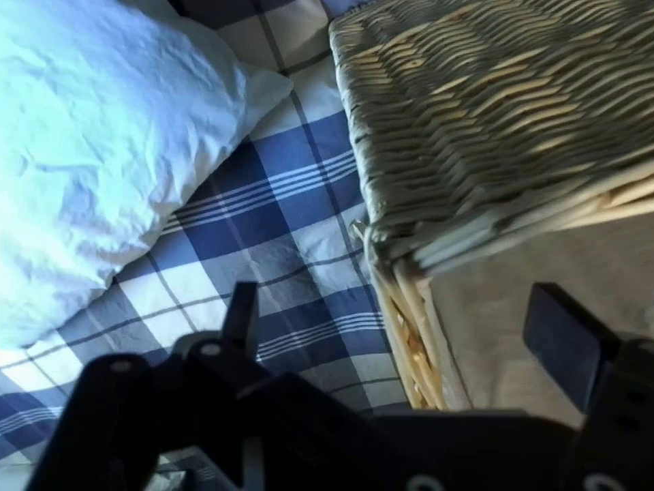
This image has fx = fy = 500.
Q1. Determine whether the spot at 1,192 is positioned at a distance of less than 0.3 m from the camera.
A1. No

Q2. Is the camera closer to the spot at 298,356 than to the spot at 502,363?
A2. No

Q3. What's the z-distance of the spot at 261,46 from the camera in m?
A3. Approx. 0.614 m

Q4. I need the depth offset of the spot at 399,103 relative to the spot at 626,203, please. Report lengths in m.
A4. Approx. 0.136 m

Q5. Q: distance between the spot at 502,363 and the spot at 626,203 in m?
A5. Approx. 0.305 m

